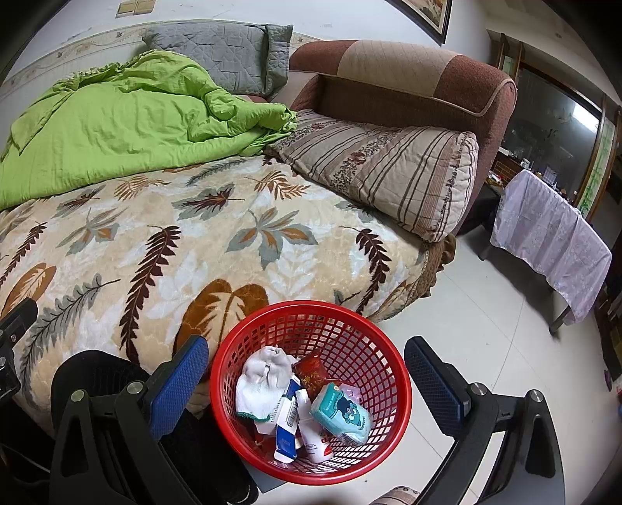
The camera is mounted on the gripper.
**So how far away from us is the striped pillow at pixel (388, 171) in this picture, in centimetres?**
49.1 centimetres

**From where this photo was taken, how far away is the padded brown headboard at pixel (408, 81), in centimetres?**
48.5 centimetres

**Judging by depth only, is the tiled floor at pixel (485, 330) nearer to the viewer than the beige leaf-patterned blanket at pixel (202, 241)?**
no

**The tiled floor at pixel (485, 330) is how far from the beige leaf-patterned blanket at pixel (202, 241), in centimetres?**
124.7 centimetres

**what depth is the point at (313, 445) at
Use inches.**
8.8 inches

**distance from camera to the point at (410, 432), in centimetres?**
57.8 centimetres

